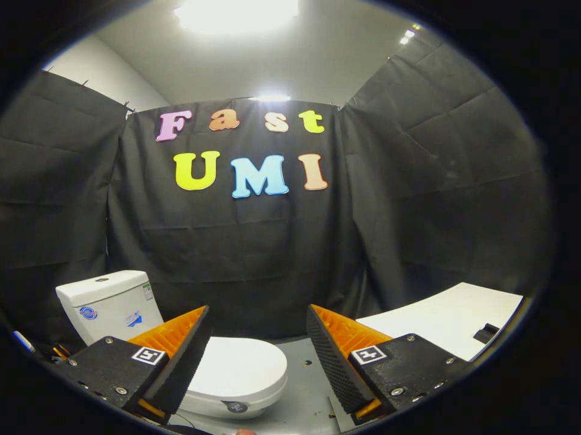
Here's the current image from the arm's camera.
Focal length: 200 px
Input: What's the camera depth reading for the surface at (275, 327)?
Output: 101.8 centimeters.
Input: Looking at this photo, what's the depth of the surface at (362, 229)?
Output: 111.6 centimeters.
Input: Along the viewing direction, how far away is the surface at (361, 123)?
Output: 125.2 centimeters.
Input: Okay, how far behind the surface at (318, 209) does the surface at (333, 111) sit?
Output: 30.9 centimeters.
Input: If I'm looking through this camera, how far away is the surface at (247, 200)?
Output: 119.9 centimeters.
